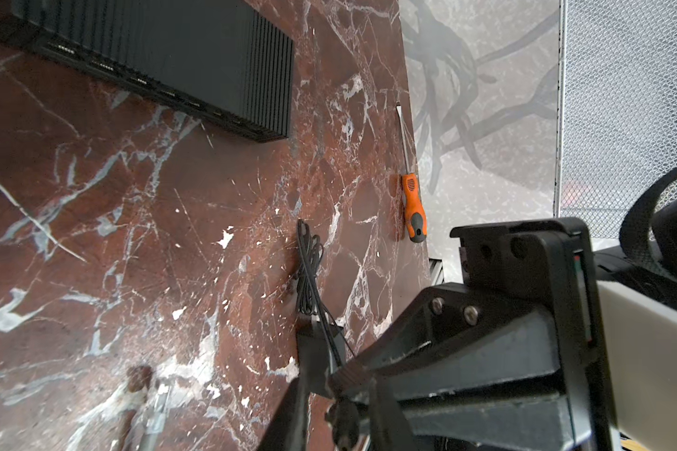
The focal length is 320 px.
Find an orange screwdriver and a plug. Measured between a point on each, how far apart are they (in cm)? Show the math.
Orange screwdriver: pixel (414, 212), depth ≈ 47.7 cm
Plug: pixel (343, 421), depth ≈ 9.7 cm
Gap across the image ≈ 12.8 cm
Depth gap = 47.7 - 9.7 = 38.0 cm
Total distance = √(gap across the image² + depth gap²) = √(12.8² + 38.0²) = 40.1 cm
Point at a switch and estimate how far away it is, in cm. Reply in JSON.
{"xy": [153, 31], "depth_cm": 14.3}
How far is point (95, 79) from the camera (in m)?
0.15
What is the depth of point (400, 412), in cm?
7.6
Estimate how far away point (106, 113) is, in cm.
15.0
